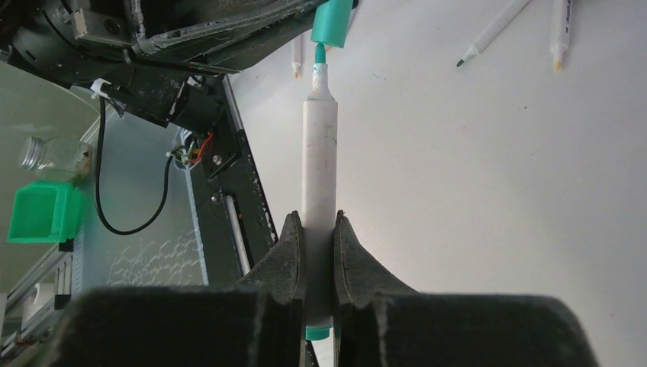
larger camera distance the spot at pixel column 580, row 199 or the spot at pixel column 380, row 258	The spot at pixel column 380, row 258
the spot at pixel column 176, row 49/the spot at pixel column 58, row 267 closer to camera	The spot at pixel column 176, row 49
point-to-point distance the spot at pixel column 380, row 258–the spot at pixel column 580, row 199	16 cm
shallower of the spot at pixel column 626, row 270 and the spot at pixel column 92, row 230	The spot at pixel column 626, row 270
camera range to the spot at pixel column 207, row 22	13 cm
